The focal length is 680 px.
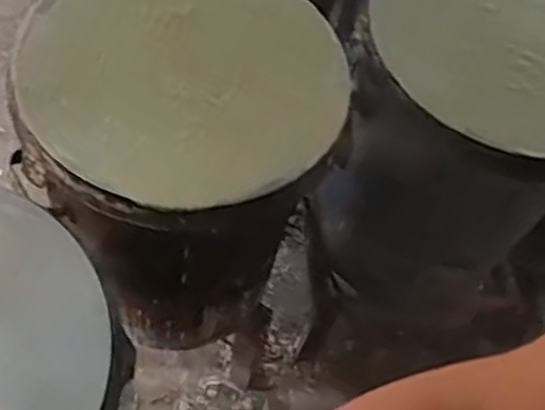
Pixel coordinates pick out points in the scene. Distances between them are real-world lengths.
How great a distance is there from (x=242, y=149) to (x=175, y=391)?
2.684ft

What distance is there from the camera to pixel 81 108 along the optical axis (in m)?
0.765

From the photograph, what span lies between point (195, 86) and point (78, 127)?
14.8 centimetres

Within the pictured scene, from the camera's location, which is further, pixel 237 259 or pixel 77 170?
pixel 237 259

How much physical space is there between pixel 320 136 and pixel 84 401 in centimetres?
41.5

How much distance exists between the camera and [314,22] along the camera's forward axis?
90.5 cm

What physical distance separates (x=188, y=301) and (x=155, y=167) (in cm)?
29.7

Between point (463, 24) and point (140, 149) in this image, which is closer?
point (140, 149)

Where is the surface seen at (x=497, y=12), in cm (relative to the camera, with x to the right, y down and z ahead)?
(29.9, -25.5, 94.8)

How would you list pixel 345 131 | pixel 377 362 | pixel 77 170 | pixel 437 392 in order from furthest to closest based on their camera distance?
pixel 377 362, pixel 345 131, pixel 77 170, pixel 437 392

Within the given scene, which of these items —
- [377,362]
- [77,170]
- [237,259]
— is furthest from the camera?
[377,362]

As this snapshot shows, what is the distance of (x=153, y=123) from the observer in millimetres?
793

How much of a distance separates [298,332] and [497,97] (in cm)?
80.4

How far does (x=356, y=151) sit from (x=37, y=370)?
1.424ft

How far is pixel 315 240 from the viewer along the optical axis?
1.259 m

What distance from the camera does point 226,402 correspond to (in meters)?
1.440

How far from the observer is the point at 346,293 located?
133.7cm

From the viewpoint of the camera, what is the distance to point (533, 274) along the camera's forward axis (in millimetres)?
1632

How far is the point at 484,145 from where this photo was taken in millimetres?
830

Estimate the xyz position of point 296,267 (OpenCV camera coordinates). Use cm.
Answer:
(5.6, 15.0, 164.2)

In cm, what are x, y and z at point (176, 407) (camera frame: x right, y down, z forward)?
(-20.5, 42.9, 141.6)

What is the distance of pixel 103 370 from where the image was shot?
0.628 meters
